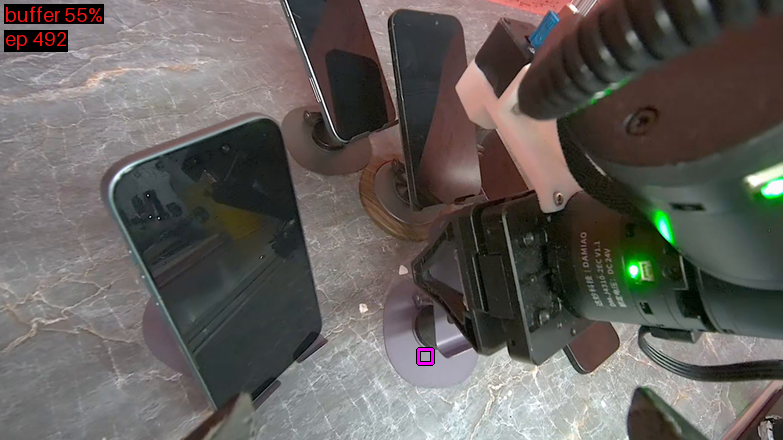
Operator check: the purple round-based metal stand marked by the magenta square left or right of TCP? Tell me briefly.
Left, as far as I can tell.
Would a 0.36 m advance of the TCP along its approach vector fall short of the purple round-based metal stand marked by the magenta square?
No.
